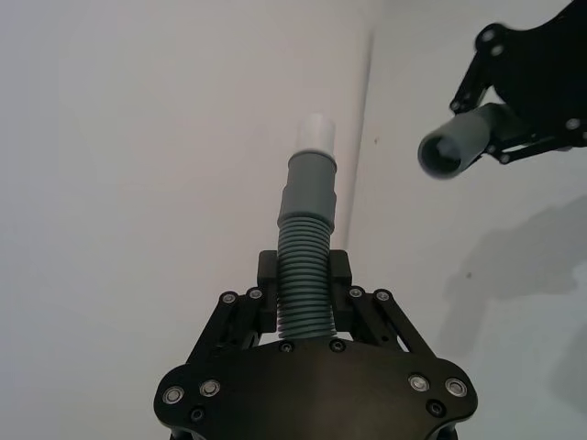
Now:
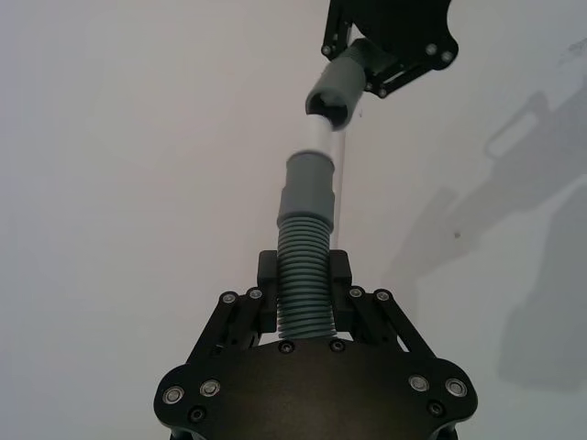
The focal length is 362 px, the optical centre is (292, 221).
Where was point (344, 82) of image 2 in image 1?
moved
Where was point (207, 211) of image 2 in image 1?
[217, 214]
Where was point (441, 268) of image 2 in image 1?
[452, 306]
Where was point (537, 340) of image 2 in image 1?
[547, 397]
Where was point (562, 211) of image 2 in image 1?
[584, 268]
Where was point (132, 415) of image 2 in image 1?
[118, 418]
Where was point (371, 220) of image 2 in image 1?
[382, 245]
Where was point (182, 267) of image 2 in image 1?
[186, 269]
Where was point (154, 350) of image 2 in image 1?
[148, 352]
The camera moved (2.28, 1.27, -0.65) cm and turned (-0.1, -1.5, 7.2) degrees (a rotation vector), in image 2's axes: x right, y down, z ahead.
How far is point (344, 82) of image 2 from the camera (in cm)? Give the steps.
In image 1: it moved, so can't triangulate
Depth by eye ≈ 18.3 cm
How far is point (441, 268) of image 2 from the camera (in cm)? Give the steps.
In image 1: (452, 306)
Lens distortion: small
Corrected for the turn = (452, 306) rotated by (0.1, 1.5, -7.2) degrees = (473, 285)
Shift in x = 473 - 441 = 32 px
Pixels from centre = 473 - 292 = 181 px
Depth = (focal length × move right - pixels from centre × move ahead) / shift = (362 × 2.28 - 181 × (-0.65)) / 32 = (825.36 - (-117.65)) / 32 = 943.01 / 32 = 29.5 cm
